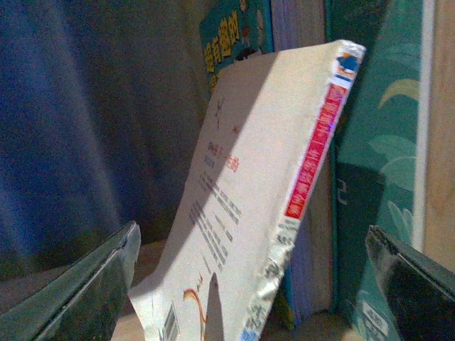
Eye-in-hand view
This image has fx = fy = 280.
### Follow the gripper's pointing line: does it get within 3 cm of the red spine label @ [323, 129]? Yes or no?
No

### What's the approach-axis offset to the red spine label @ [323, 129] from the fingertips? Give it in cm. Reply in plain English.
For the fingertips to be even with the red spine label @ [323, 129], the arm must advance 1.1 cm.

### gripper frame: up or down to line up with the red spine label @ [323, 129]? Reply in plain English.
In the end effector's frame, pointing straight at the red spine label @ [323, 129] requires the gripper to move up.

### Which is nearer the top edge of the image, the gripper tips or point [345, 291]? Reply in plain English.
The gripper tips are closer to the top edge than point [345, 291].

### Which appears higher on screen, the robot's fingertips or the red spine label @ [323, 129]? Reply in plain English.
In the picture, the red spine label @ [323, 129] appears higher than the robot's fingertips.

